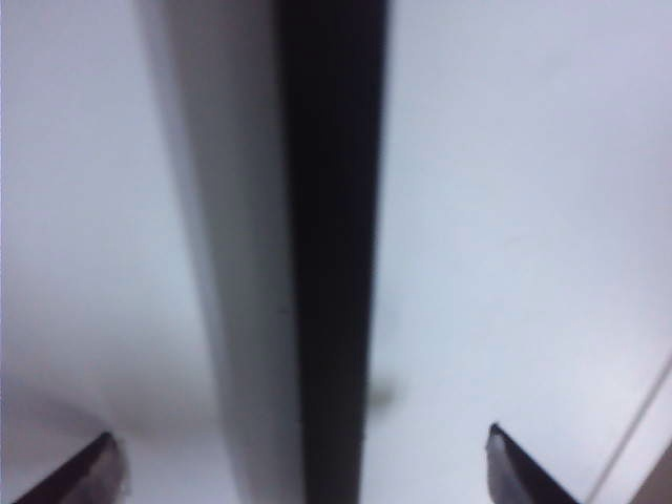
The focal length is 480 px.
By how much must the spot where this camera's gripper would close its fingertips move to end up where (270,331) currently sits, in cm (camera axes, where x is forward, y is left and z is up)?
(0.3, 0.6, 2.2)

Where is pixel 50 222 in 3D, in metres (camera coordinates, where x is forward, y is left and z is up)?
(0.077, 0.047, 0.005)

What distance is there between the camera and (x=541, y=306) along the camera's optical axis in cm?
11.2

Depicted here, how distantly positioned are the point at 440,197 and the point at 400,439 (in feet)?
0.238

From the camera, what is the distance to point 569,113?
0.085 m

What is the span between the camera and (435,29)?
73 millimetres

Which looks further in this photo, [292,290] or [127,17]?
[292,290]

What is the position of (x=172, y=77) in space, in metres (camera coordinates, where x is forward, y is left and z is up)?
(0.069, 0.025, 0.025)

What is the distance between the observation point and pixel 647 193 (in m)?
0.098

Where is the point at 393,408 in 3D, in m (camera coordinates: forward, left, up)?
(0.120, -0.012, -0.039)

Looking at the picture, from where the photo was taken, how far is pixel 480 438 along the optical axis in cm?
13.7

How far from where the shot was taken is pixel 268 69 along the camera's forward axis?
0.070 meters

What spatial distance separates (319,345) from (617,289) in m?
0.073

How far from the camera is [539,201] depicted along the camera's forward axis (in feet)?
0.311

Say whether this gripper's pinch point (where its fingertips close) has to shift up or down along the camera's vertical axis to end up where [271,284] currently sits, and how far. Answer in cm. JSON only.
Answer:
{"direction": "up", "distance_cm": 3.2}

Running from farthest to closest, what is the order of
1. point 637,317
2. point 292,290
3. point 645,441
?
point 645,441, point 637,317, point 292,290

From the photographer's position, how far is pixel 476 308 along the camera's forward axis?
107 mm

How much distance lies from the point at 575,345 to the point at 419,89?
0.083m

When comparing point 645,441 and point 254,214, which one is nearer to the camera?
point 254,214

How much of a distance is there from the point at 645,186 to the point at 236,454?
11.0 cm

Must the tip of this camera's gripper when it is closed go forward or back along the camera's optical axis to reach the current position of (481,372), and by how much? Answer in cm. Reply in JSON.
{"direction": "forward", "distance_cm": 2.6}

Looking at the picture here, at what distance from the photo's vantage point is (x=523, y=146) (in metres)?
0.087

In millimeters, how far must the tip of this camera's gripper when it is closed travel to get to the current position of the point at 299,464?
36

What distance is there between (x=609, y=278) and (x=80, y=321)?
0.112m

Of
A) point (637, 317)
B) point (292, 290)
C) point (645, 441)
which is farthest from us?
point (645, 441)

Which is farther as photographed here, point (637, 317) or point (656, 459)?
point (656, 459)
